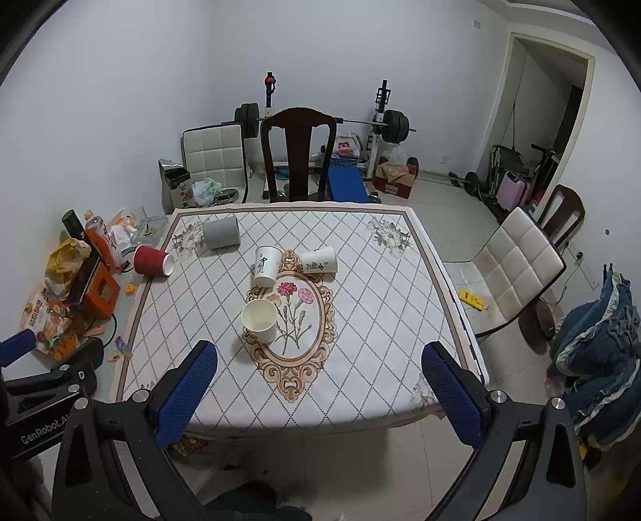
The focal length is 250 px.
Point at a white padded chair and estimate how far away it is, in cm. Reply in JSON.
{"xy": [517, 265], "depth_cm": 88.1}
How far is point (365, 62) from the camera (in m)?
1.65
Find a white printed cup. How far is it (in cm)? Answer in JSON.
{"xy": [267, 266], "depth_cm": 60.0}
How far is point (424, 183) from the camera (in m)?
2.60
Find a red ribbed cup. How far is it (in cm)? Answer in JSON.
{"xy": [152, 261], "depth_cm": 57.7}
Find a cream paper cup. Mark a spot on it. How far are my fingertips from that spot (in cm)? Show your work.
Where the fingertips would meet: at (320, 340), depth: about 12.9 cm
Cream paper cup: at (261, 321), depth: about 50.6 cm
Forward = object depth - fingertip depth = 50.6 - 12.9 = 37.7 cm
Right of the fingertips: about -12.3 cm
Down from the fingertips: about 6.7 cm
Distance = sqrt(forward^2 + right^2 + down^2) = sqrt(37.7^2 + (-12.3)^2 + 6.7^2) = 40.2 cm
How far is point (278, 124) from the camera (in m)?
1.17
